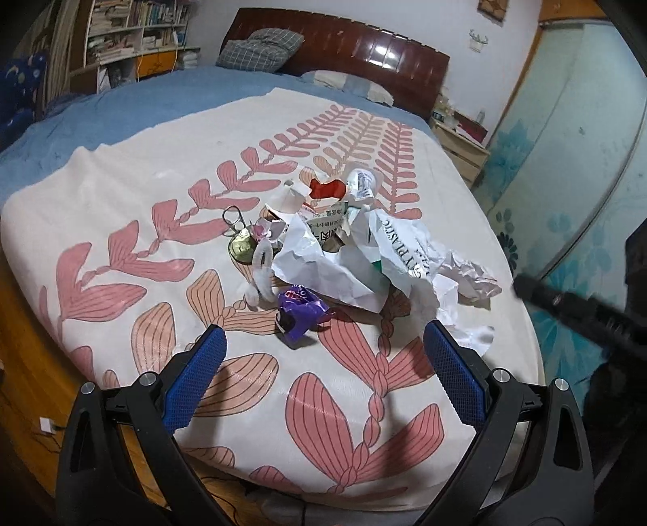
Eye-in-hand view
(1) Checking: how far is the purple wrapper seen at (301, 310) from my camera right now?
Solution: roughly 15.5 cm
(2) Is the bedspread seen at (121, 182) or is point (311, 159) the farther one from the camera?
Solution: point (311, 159)
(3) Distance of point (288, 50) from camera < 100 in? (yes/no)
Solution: yes
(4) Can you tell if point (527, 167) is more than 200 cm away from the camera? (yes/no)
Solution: no
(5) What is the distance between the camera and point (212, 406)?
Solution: roughly 11.4 cm
